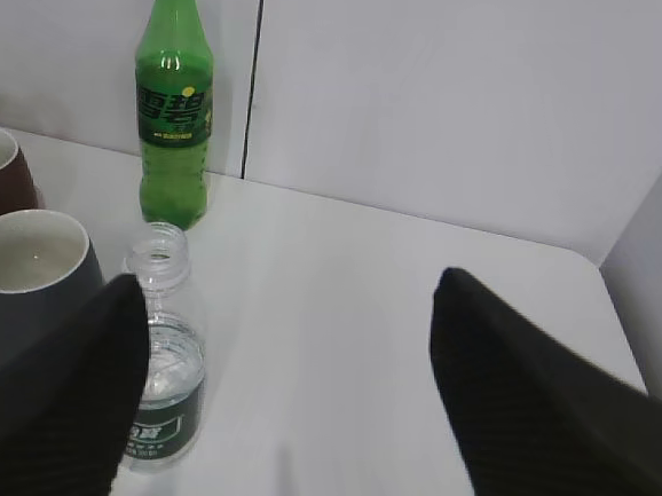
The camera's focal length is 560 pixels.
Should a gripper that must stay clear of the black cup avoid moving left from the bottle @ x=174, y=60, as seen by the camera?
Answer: yes
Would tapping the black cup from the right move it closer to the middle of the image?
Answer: no
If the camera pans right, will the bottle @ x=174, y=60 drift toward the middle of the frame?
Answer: no
